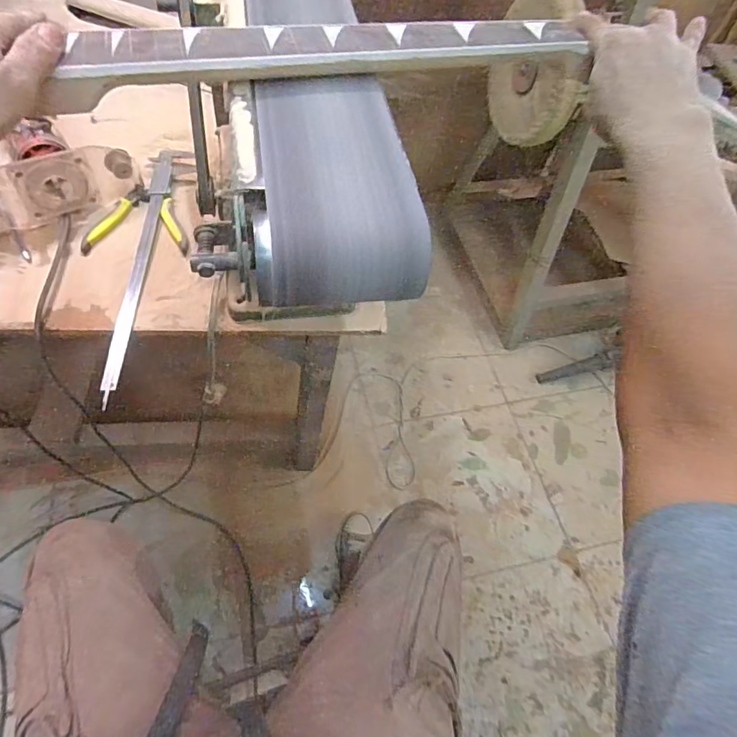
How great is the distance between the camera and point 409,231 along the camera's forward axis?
0.29 m

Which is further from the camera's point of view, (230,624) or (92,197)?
(230,624)

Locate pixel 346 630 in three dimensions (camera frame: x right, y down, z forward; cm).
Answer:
(-3.1, 31.9, 59.5)

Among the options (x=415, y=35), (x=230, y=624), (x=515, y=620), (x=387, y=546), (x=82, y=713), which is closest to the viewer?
(x=415, y=35)

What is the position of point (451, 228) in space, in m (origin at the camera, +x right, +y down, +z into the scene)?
(0.277, -0.486, 1.621)

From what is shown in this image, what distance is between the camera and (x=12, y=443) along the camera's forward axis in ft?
3.45

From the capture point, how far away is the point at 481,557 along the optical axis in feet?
3.83

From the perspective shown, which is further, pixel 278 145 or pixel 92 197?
pixel 92 197

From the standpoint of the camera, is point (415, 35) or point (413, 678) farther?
point (413, 678)

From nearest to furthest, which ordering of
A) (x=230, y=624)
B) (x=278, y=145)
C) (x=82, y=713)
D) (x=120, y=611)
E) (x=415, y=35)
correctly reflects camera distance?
1. (x=278, y=145)
2. (x=415, y=35)
3. (x=82, y=713)
4. (x=120, y=611)
5. (x=230, y=624)

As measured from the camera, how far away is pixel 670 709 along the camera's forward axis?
8.43 inches

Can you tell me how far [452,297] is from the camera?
5.435 feet

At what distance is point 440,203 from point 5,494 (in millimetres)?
1519

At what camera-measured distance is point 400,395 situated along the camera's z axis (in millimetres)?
1331

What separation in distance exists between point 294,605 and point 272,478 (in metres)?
0.29

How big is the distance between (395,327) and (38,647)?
4.182 ft

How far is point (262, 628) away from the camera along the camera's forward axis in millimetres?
1024

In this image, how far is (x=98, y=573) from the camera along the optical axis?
1.909 feet

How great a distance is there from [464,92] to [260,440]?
1196 millimetres

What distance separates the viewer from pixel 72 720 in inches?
18.35

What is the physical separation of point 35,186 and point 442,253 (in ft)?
4.32

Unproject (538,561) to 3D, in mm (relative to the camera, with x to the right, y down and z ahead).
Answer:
(388, 444, 1164)

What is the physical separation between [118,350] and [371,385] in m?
0.89
